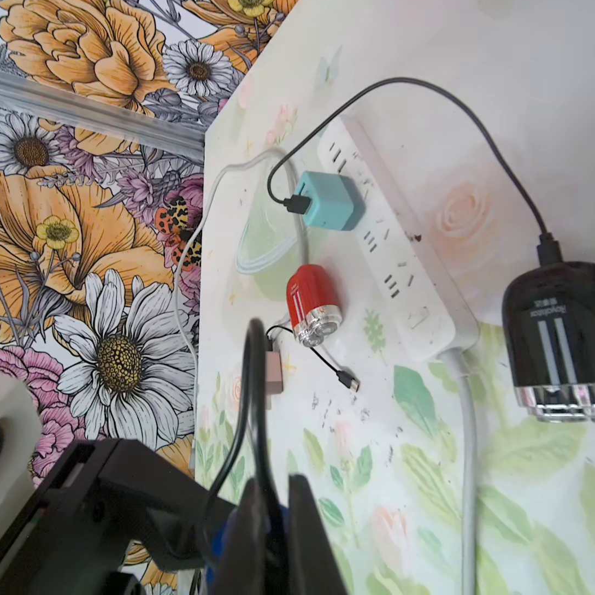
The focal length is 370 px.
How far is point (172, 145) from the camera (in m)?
0.78
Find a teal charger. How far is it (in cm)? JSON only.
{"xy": [334, 211], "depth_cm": 28.5}
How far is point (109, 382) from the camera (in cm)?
68.3
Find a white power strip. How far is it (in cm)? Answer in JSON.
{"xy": [436, 323], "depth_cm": 23.5}
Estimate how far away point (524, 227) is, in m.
0.22
